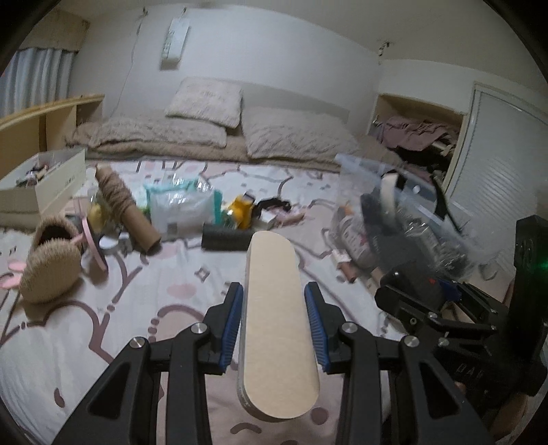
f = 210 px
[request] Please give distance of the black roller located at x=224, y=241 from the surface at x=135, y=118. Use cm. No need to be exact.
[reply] 83
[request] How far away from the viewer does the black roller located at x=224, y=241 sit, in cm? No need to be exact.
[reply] 39
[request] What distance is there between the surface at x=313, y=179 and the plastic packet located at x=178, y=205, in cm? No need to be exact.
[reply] 61
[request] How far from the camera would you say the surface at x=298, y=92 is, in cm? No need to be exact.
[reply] 115
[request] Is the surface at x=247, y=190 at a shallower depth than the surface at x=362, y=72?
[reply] Yes.
